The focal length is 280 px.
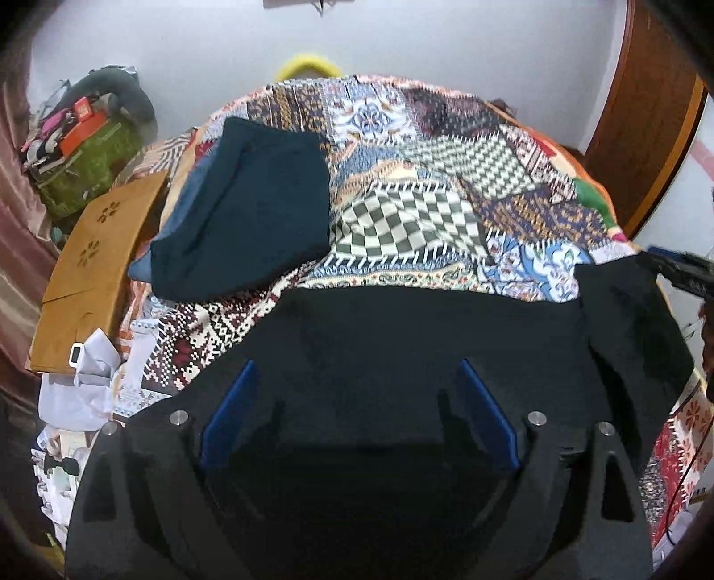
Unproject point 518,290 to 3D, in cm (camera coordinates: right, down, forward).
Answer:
(16.1, 0.3, 24.3)

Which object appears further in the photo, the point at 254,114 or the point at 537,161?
the point at 254,114

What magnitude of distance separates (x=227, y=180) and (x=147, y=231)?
0.263m

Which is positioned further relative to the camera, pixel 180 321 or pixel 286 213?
pixel 286 213

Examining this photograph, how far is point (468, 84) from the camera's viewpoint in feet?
3.863

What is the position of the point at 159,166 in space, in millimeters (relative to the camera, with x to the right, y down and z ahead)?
(-567, -346, 574)

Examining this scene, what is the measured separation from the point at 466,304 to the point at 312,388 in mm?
119

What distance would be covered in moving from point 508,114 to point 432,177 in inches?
58.99

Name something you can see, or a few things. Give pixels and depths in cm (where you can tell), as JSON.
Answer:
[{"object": "green bag", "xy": [85, 170]}, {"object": "folded dark teal garment", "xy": [250, 214], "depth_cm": 34.5}, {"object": "brown lap board", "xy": [94, 263]}, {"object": "black pants", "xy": [402, 330], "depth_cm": 17.0}, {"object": "patchwork bed cover", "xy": [424, 188], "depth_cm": 30.7}]

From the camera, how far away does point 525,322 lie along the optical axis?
17.5 centimetres

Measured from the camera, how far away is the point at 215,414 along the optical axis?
0.234ft

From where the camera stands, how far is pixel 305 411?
0.455ft

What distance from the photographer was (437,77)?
3.750 ft

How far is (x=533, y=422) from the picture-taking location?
0.217 ft

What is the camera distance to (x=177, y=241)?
30.4cm

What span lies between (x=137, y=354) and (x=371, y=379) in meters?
0.287

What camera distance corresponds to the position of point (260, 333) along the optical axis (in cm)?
18.9

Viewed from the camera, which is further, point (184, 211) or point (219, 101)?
point (219, 101)
